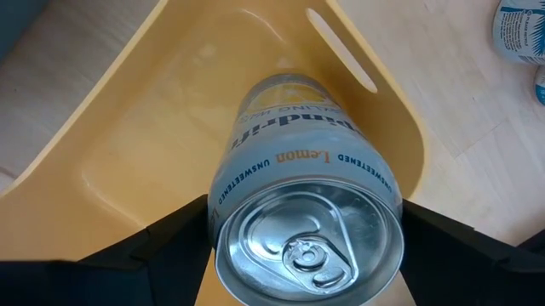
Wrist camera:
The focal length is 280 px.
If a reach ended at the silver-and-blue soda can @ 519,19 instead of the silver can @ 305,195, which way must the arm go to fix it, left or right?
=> Left.
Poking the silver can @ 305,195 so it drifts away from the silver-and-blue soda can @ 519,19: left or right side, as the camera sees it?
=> Right.
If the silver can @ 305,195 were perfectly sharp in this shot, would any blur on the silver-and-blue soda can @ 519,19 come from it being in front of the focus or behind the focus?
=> Behind the focus.
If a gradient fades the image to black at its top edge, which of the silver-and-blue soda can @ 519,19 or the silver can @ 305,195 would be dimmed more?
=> The silver-and-blue soda can.
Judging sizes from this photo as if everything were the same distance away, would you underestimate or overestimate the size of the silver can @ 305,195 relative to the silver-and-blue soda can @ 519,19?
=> Overestimate.
